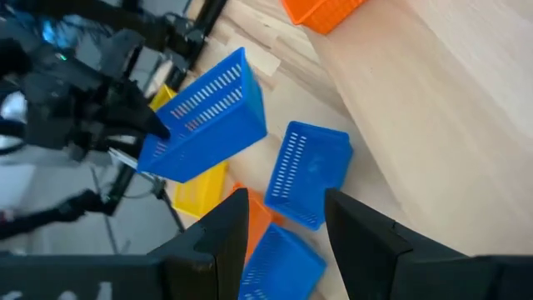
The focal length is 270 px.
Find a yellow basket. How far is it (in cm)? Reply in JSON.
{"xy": [187, 196], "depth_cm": 65.3}
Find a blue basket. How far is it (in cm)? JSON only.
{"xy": [211, 121], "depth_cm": 24.8}
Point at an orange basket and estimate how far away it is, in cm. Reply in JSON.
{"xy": [317, 13], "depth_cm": 30.0}
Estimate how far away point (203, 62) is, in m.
0.763
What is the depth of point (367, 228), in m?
0.072
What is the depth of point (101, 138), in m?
0.325
